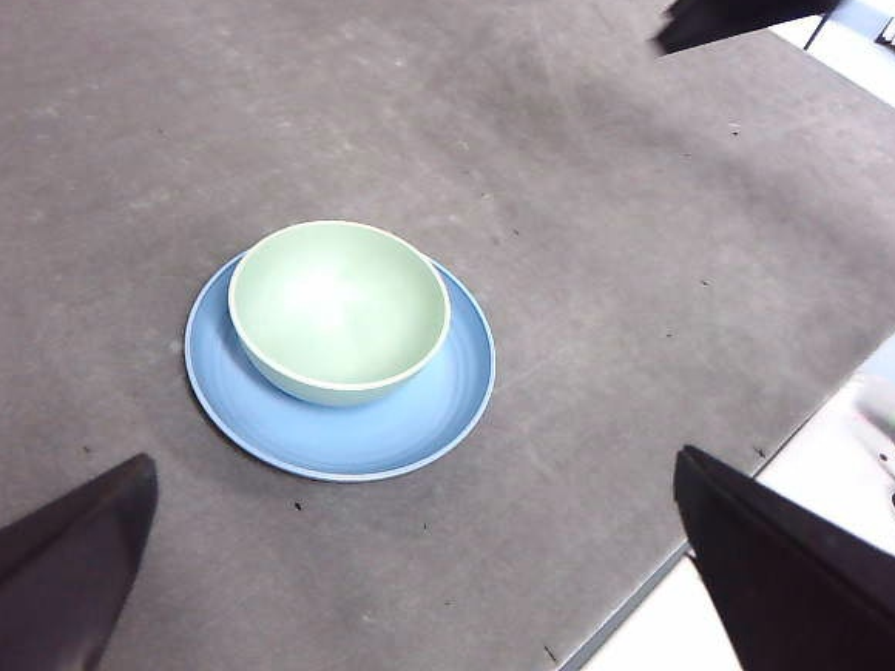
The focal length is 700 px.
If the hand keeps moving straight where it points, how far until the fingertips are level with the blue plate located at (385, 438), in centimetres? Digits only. 27.3
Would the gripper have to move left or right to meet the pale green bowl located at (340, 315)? left
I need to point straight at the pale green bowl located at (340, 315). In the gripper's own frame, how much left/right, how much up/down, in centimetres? left 5.6 / down 10.9
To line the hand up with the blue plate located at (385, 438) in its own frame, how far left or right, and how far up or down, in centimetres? left 2.2 / down 16.2
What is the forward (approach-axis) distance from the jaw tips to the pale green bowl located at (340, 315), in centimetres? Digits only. 34.8
